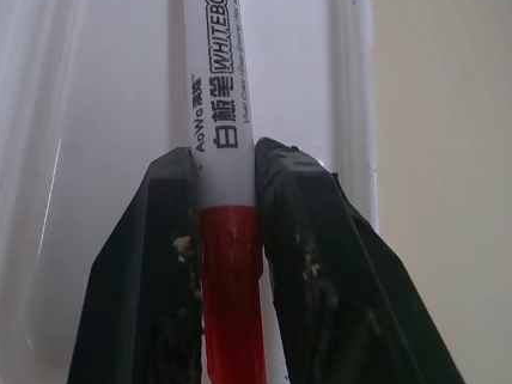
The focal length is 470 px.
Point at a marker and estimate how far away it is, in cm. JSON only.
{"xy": [218, 89], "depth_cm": 9.8}
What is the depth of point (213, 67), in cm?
10.1
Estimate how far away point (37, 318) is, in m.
0.117
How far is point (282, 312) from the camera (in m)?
0.077
